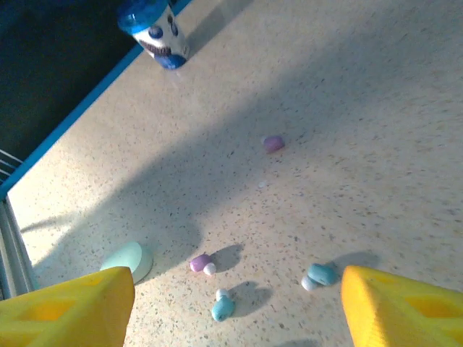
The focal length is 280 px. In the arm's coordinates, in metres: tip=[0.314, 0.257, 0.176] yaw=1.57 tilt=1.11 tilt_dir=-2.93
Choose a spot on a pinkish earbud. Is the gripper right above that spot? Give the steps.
Pinkish earbud: at (273, 143)
Where the gripper would land: (321, 331)
Gap right in the picture ≈ -0.018 m
Gap up in the picture ≈ 0.188 m
Picture right, in the arm's axes = (cos(yaw), sin(yaw)) = (cos(1.57), sin(1.57)) = (0.001, 1.000)
Picture up, in the arm's axes = (-sin(yaw), cos(yaw)) = (-1.000, 0.001)
Move = gap right × picture right + gap up × picture up = -0.018 × (0.001, 1.000) + 0.188 × (-1.000, 0.001) = (-0.188, -0.018) m
Target = tip + move = (0.314, 0.257) + (-0.188, -0.018) = (0.126, 0.239) m
Distance to move = √((-0.188)² + (-0.018)²) = 0.189 m
Lined up (within 0.02 m)? 0.189 ≥ 0.02, so no
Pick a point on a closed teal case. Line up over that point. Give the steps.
Closed teal case: at (126, 259)
Where the gripper would land: (321, 331)
Gap right in the picture ≈ -0.188 m
Gap up in the picture ≈ 0.076 m
Picture right, in the arm's axes = (cos(yaw), sin(yaw)) = (cos(1.57), sin(1.57)) = (0.001, 1.000)
Picture up, in the arm's axes = (-sin(yaw), cos(yaw)) = (-1.000, 0.001)
Move = gap right × picture right + gap up × picture up = -0.188 × (0.001, 1.000) + 0.076 × (-1.000, 0.001) = (-0.076, -0.188) m
Target = tip + move = (0.314, 0.257) + (-0.076, -0.188) = (0.238, 0.069) m
Distance to move = √((-0.076)² + (-0.188)²) = 0.203 m
Lined up already (within 0.02 m)? 0.203 ≥ 0.02, so no
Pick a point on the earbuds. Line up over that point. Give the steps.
Earbuds: at (200, 262)
Where the gripper would land: (321, 331)
Gap right in the picture ≈ -0.103 m
Gap up in the picture ≈ 0.065 m
Picture right, in the arm's axes = (cos(yaw), sin(yaw)) = (cos(1.57), sin(1.57)) = (0.001, 1.000)
Picture up, in the arm's axes = (-sin(yaw), cos(yaw)) = (-1.000, 0.001)
Move = gap right × picture right + gap up × picture up = -0.103 × (0.001, 1.000) + 0.065 × (-1.000, 0.001) = (-0.065, -0.103) m
Target = tip + move = (0.314, 0.257) + (-0.065, -0.103) = (0.249, 0.154) m
Distance to move = √((-0.065)² + (-0.103)²) = 0.122 m
Lined up already (within 0.02 m)? 0.122 ≥ 0.02, so no
